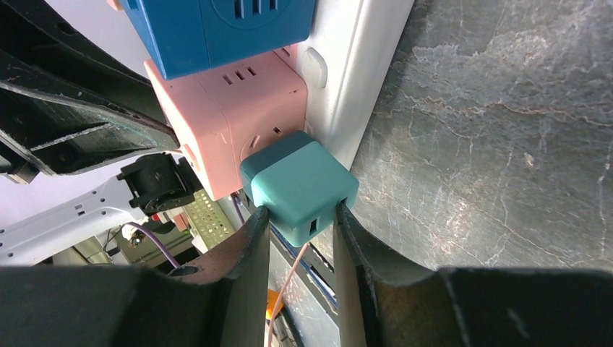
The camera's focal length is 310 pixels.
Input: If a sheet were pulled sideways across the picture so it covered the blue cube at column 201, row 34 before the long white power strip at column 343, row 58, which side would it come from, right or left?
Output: left
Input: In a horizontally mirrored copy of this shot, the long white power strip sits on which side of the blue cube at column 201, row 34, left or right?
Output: left
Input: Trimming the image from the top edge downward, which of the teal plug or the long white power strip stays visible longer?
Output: the teal plug
